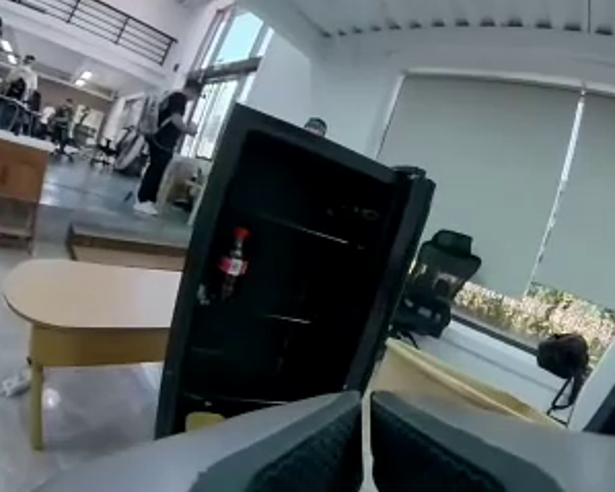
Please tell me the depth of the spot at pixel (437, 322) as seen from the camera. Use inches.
Estimated at 84.8 in.

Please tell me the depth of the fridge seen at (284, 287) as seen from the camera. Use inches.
Estimated at 31.6 in.

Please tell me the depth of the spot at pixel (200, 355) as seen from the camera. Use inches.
Estimated at 32.3 in.

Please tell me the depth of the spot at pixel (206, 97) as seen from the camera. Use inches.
Estimated at 191.2 in.

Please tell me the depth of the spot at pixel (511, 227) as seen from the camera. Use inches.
Estimated at 83.1 in.

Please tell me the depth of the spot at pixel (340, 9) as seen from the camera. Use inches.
Estimated at 107.2 in.

